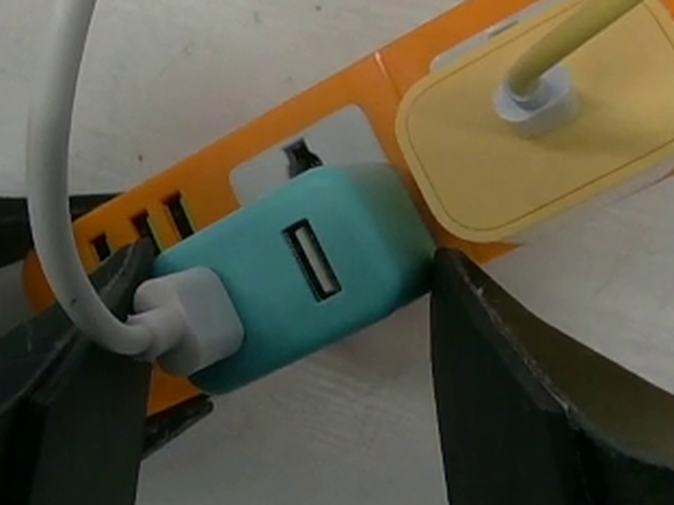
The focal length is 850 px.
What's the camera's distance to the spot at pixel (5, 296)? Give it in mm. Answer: 237 mm
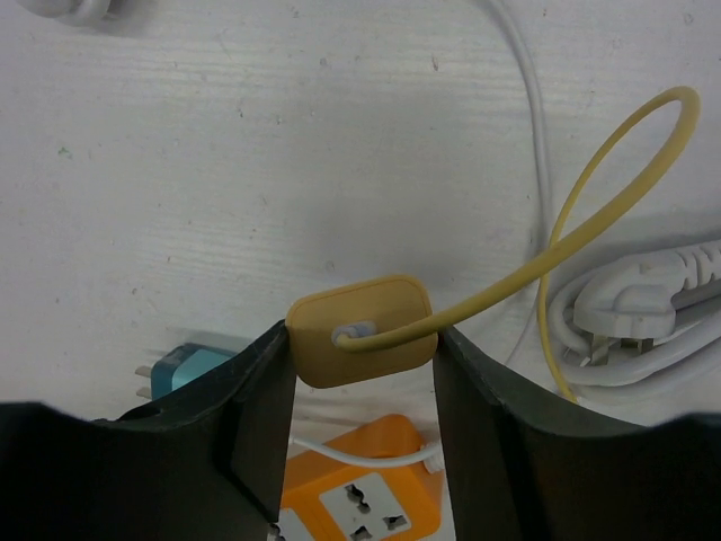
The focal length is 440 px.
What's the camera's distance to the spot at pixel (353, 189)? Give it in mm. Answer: 190 mm
